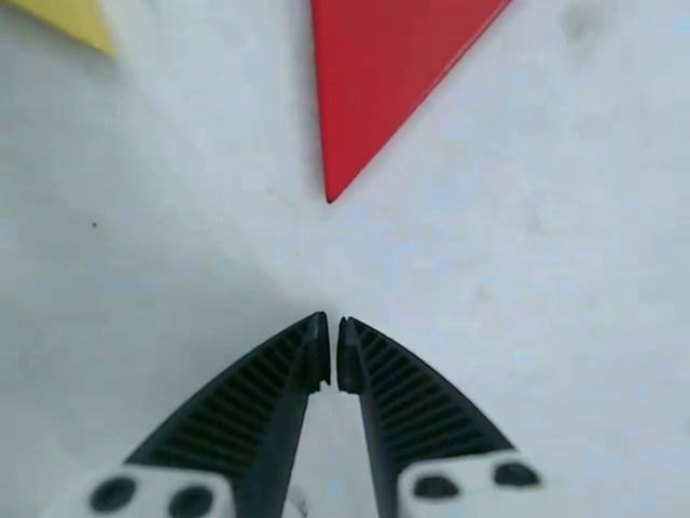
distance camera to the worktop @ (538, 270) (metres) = 0.132
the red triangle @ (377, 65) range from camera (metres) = 0.109
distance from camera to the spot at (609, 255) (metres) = 0.132
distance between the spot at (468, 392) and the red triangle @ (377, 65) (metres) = 0.093
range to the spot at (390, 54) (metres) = 0.108
